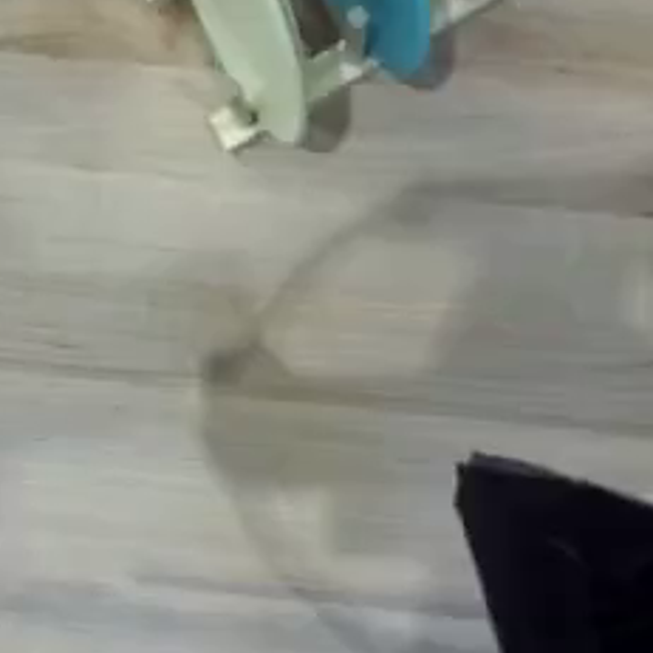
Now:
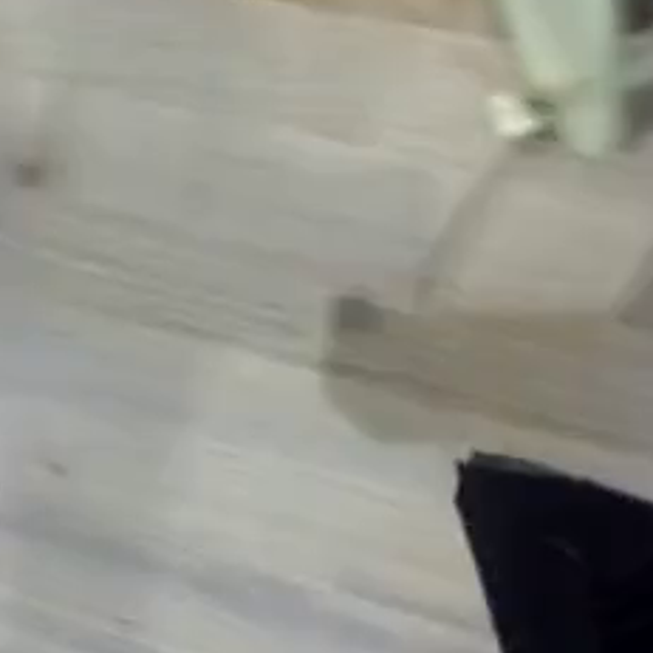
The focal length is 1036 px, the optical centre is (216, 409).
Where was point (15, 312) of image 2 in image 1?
out of view
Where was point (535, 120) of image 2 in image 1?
[247, 133]
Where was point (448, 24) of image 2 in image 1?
[166, 60]
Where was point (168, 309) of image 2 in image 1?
out of view
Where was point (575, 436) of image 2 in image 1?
[328, 402]
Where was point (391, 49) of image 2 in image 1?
[120, 87]
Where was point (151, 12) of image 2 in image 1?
out of view
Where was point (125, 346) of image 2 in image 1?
out of view
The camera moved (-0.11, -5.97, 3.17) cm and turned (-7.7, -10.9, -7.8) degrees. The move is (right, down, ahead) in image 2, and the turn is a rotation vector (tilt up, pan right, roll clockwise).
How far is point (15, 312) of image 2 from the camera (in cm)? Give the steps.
Same point in image 1: out of view, so can't triangulate
Estimated depth ~ 45.7 cm
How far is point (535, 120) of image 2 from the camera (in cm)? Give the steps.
Same point in image 1: (247, 133)
Lens distortion: small
Corrected for the turn = (247, 133) rotated by (7.7, 10.9, 7.8) degrees = (504, -12)
Disparity in y = -12 - 120 = -132 px
Pixels from centre = -12 - 409 = -421 px
Depth = (focal length * move down - pixels from centre * move ahead) / disparity = (1036 * (-5.97) - (-421) * 3.17) / (-132) = (-6184.92 - (-1334.57)) / (-132) = -4850.35 / (-132) = 36.7 cm
